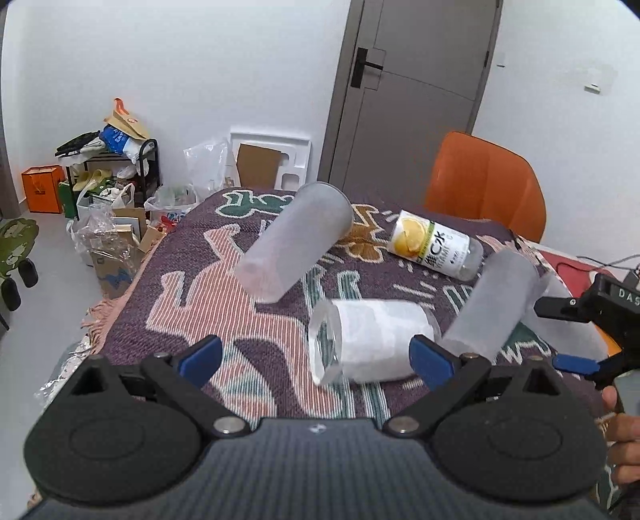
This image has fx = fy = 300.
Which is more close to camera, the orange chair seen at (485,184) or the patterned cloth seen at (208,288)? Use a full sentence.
Comparing how far the orange chair seen at (485,184) and the patterned cloth seen at (208,288) are from the camera, the nearer is the patterned cloth.

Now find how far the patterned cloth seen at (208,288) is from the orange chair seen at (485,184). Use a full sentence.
The straight-line distance between the orange chair seen at (485,184) and the patterned cloth seen at (208,288) is 31.3 inches.

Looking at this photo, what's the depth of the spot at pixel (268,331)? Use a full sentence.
The spot at pixel (268,331) has a depth from the camera of 10.1 inches.

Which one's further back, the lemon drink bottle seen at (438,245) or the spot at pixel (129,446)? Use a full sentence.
Between the lemon drink bottle seen at (438,245) and the spot at pixel (129,446), the more distant from the lens is the lemon drink bottle seen at (438,245).

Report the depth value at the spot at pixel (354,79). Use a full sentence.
In this image, the depth of the spot at pixel (354,79) is roughly 50.9 inches.

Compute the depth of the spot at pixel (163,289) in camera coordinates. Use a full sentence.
The camera sees the spot at pixel (163,289) at a depth of 10.9 inches.

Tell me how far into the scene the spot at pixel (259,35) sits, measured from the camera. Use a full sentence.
In camera coordinates, the spot at pixel (259,35) has a depth of 44.5 inches.

